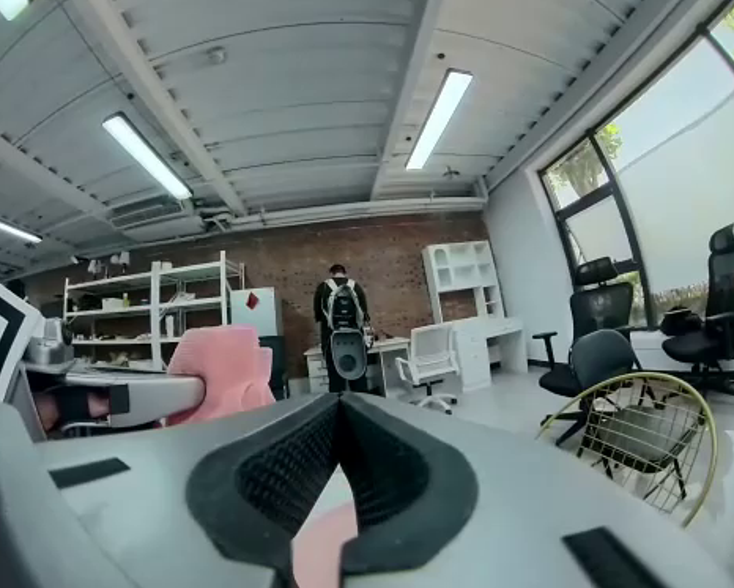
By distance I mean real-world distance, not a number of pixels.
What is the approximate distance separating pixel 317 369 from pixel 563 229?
128.44 inches

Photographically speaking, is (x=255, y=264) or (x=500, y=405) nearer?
(x=500, y=405)

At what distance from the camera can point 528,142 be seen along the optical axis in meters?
2.202

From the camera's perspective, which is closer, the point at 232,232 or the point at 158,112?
the point at 158,112

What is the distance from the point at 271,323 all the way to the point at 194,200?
199.1 centimetres

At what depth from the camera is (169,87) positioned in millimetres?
1022

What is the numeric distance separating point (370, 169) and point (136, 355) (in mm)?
3972

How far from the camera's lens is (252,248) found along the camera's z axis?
3.009m

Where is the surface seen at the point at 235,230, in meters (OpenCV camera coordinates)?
(-1.800, -0.856, 2.901)

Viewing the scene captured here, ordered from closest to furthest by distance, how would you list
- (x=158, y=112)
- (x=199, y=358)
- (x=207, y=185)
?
(x=199, y=358), (x=158, y=112), (x=207, y=185)

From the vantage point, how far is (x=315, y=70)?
1291 millimetres

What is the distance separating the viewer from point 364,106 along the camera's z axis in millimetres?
1736

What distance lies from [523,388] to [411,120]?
2917 mm

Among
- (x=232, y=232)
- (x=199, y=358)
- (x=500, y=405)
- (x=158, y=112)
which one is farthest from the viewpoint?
(x=232, y=232)

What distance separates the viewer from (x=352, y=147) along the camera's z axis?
2264 millimetres

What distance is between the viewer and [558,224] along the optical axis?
243.8 cm

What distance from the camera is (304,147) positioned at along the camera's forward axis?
2.125 m

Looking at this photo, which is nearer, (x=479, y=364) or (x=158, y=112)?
(x=158, y=112)

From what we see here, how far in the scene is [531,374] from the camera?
99.88 inches

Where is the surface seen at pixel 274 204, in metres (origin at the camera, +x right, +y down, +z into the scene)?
(-1.313, -1.288, 3.107)

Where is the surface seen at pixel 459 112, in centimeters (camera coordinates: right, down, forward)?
(93.4, -172.4, 188.8)

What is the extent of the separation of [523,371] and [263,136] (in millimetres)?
3889

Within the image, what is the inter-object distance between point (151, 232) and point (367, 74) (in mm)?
3322
